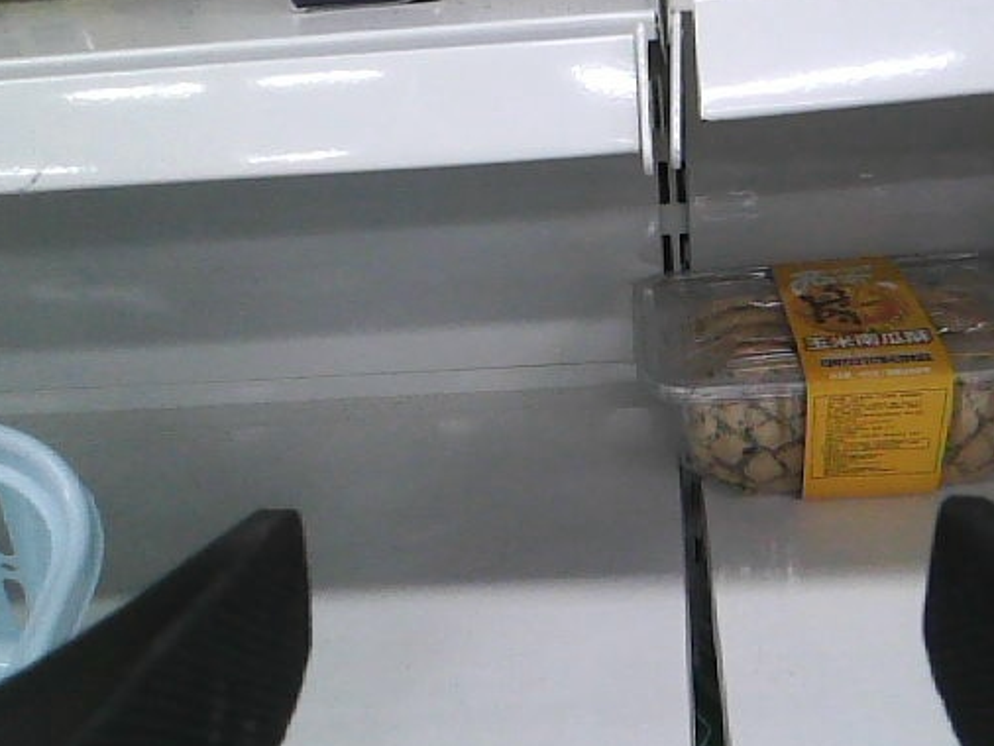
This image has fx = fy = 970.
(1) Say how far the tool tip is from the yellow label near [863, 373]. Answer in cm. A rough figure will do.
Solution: ~39 cm
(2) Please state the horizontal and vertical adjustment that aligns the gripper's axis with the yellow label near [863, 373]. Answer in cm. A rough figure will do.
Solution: right by 13 cm / down by 13 cm
